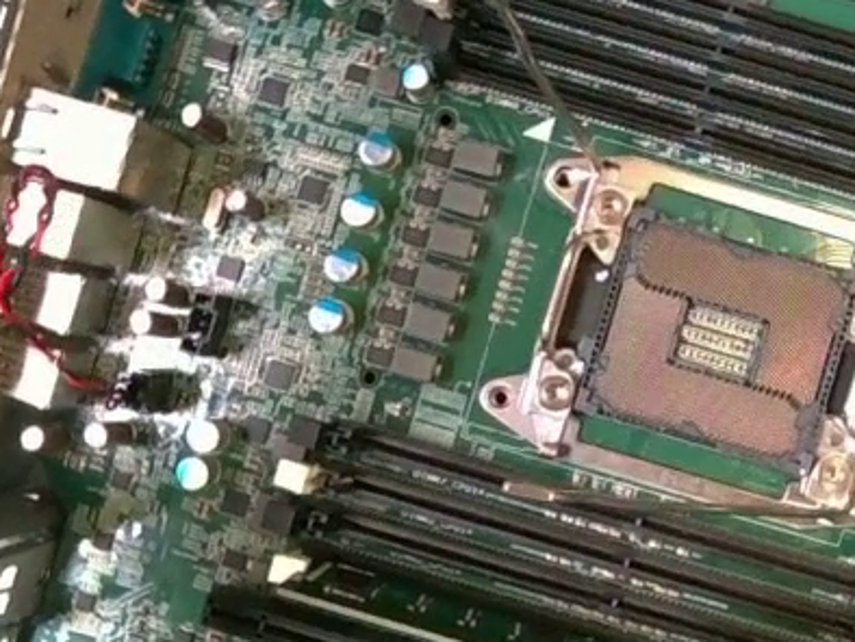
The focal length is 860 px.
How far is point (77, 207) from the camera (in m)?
0.18
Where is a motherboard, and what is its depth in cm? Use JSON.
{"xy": [806, 397], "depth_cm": 20.8}
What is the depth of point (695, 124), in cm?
20.6
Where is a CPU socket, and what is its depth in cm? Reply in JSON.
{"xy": [684, 332], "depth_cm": 21.0}
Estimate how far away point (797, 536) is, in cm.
20.9
